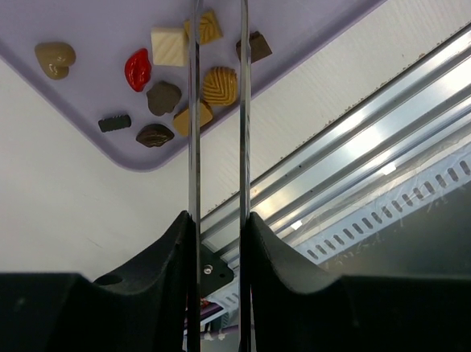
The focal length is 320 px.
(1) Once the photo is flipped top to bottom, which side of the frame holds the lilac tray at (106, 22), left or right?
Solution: left
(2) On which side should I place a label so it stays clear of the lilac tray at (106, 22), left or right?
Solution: right
